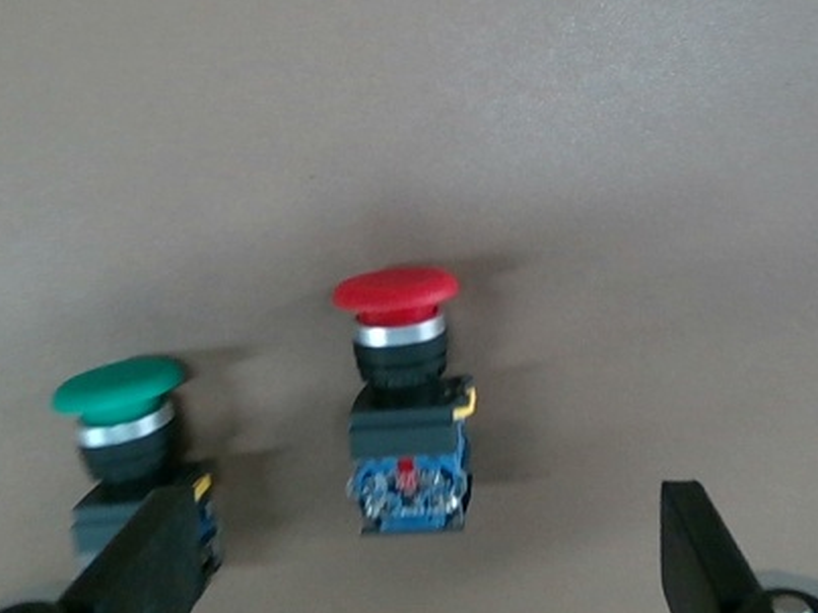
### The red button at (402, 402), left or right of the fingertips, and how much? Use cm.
left by 1.3 cm

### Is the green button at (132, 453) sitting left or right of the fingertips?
left

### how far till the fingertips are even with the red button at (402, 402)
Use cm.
7.9 cm

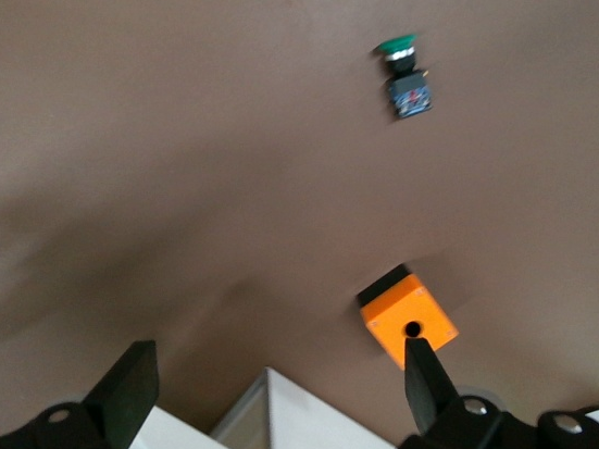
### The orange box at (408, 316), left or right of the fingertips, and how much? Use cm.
right by 12.0 cm

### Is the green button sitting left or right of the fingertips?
right

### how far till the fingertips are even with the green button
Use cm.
27.8 cm

